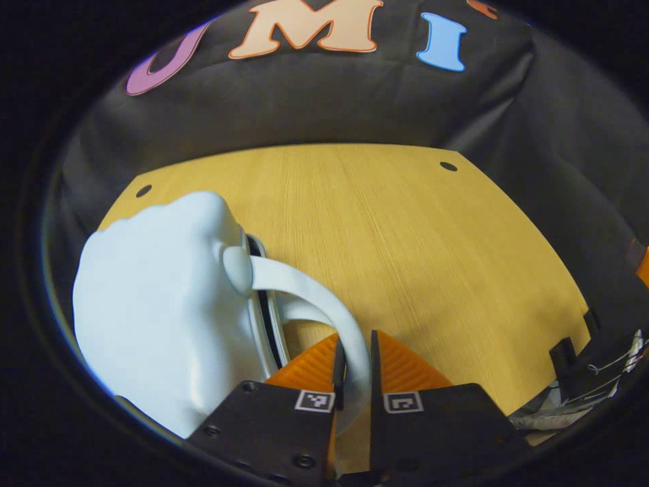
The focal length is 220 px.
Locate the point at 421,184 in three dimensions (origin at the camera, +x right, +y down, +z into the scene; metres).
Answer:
(0.211, -0.151, 0.430)

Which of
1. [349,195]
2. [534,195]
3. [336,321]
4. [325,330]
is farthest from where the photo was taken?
[534,195]

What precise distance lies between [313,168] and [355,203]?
0.165 meters

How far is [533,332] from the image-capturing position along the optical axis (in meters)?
0.179

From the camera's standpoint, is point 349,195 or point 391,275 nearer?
point 391,275

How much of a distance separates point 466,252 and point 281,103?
0.576m

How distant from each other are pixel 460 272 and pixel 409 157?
0.416 meters

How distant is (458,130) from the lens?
0.522 m

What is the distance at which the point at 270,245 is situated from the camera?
310 mm

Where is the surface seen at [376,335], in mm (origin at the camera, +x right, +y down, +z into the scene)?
(32, 70, 129)

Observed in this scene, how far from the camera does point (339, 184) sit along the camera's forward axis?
423 millimetres

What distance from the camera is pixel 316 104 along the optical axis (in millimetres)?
462

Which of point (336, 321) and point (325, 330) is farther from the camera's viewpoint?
point (325, 330)

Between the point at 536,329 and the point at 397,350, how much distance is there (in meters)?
0.292

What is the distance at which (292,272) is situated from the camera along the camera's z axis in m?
0.150

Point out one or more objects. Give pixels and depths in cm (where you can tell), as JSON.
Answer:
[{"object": "pale blue suitcase", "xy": [161, 318]}, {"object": "desk", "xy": [405, 236], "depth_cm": 32.5}]

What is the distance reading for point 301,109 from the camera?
47.1 cm

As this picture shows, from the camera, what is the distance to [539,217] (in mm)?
591
